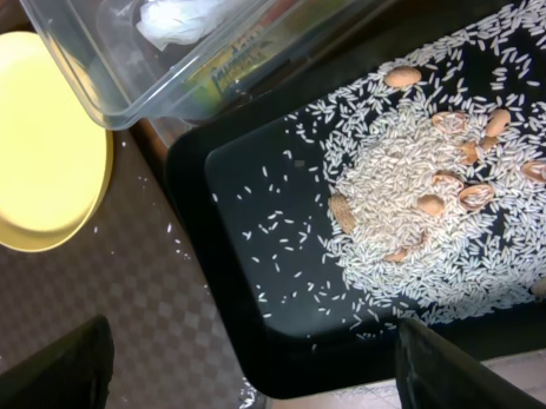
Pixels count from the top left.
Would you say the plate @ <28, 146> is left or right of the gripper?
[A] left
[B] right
A
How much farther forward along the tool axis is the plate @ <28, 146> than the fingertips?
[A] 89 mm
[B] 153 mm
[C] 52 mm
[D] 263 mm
D
